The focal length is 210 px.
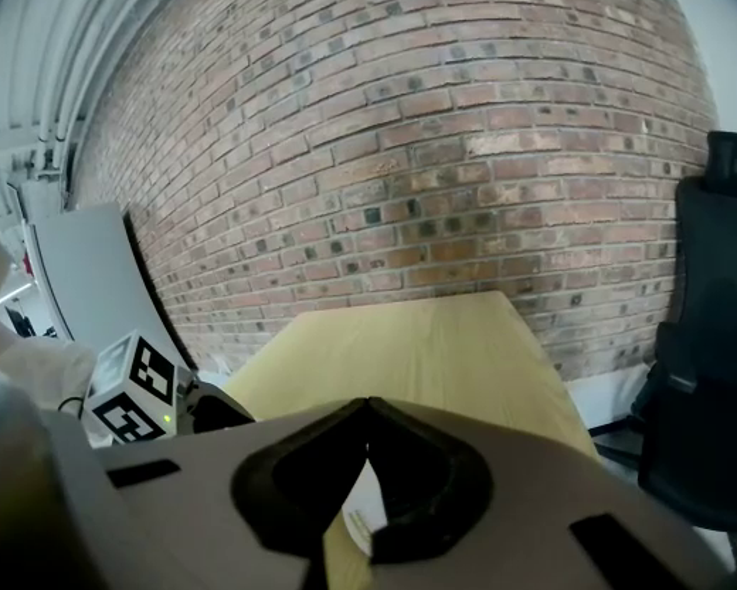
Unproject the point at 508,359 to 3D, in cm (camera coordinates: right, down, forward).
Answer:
(21.7, 10.1, 29.1)

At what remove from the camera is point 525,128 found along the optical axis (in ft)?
1.127

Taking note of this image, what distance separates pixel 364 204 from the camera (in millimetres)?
518

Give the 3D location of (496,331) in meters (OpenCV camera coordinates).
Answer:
(0.240, 0.068, 0.363)

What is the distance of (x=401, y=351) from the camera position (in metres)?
0.388

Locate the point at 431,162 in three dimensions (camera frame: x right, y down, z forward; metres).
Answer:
(0.147, -0.306, 0.436)

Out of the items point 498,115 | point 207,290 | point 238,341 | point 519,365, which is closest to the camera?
point 519,365

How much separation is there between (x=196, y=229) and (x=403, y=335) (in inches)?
34.27

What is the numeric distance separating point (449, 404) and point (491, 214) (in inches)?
16.93

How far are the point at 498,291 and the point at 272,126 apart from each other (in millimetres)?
761

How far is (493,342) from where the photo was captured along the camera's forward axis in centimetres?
33.7

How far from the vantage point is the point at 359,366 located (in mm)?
375

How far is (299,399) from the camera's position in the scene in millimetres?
325

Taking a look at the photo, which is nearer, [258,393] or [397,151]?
[258,393]

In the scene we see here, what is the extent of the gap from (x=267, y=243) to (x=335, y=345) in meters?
0.412

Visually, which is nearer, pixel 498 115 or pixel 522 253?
pixel 498 115

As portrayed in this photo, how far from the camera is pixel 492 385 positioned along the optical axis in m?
0.259

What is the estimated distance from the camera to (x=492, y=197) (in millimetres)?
434

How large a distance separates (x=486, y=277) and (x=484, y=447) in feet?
1.762

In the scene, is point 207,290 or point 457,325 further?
point 207,290

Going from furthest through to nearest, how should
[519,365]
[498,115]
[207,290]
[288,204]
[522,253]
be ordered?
[207,290] → [288,204] → [522,253] → [498,115] → [519,365]

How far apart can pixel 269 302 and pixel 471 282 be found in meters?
0.664

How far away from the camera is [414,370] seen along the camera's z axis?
33.1cm
